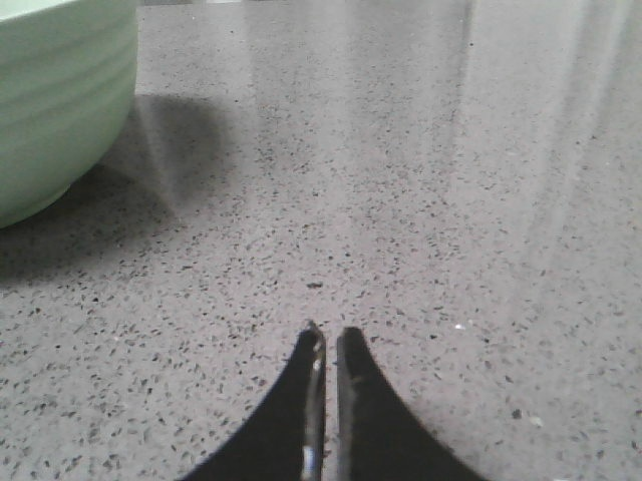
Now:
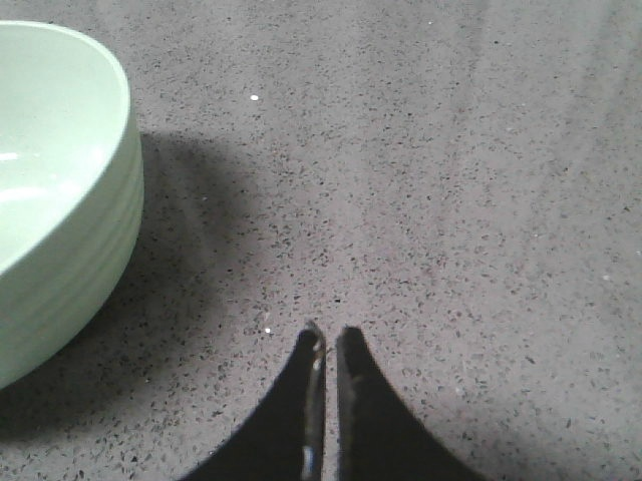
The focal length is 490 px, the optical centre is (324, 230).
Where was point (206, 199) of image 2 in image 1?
[195, 133]
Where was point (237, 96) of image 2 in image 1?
[233, 74]
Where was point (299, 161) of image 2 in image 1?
[287, 111]
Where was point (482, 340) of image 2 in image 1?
[456, 219]
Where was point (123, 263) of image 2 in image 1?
[109, 124]
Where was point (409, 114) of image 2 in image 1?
[392, 84]
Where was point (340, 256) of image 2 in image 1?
[321, 167]
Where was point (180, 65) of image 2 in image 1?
[184, 57]
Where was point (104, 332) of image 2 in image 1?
[82, 214]
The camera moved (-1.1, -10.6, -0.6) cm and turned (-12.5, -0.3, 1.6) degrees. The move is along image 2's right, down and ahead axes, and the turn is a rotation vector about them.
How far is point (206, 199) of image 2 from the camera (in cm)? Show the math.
In image 1: (195, 133)
Lens distortion: small
With the camera's turn undone = (195, 133) rotated by (12.5, 0.3, -1.6) degrees = (184, 19)
Shift in y = 19 − 199 = -180 px
Pixels from centre = 19 − 230 = -211 px
Depth = (focal length × move down − pixels from centre × move ahead) / shift = (490 × (-10.6) − (-211) × (-0.6)) / (-180) = (-5194 − 126.6) / (-180) = -5320.6 / (-180) = 29.6 cm
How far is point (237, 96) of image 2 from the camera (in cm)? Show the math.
In image 1: (233, 74)
Lens distortion: small
With the camera's turn undone = (233, 74) rotated by (12.5, 0.3, -1.6) degrees = (220, -51)
Shift in y = -51 − 96 = -147 px
Pixels from centre = -51 − 230 = -281 px
Depth = (focal length × move down − pixels from centre × move ahead) / shift = (490 × (-10.6) − (-281) × (-0.6)) / (-147) = (-5194 − 168.6) / (-147) = -5362.6 / (-147) = 36.5 cm
